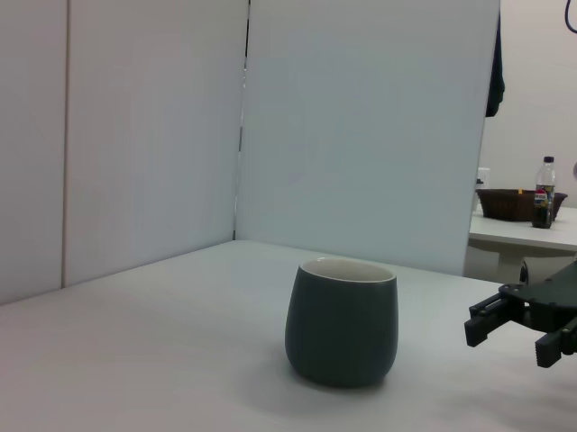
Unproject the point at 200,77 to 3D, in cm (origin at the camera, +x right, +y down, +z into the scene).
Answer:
(-12.4, -21.4, 83.7)

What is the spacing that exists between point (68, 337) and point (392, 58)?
2.052ft

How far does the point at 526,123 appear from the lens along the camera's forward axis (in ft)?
8.633

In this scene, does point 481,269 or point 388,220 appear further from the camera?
point 481,269

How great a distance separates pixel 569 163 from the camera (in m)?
2.573

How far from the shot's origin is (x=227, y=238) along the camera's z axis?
0.988 meters

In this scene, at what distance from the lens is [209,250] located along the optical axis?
2.968 ft

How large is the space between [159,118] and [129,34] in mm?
118

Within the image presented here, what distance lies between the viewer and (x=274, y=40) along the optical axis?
3.089ft

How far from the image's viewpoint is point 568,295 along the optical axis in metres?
0.399

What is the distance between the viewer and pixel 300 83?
93.0 cm

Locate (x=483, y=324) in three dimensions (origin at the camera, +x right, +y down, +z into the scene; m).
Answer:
(0.152, 0.080, 0.418)

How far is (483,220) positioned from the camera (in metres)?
2.036

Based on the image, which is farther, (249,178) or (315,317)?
(249,178)

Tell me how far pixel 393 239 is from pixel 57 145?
52.6 cm

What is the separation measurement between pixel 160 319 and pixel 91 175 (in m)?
0.208

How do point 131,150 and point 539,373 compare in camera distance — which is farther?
point 131,150

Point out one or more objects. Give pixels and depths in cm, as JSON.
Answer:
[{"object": "bottle", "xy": [544, 193], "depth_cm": 191.2}]
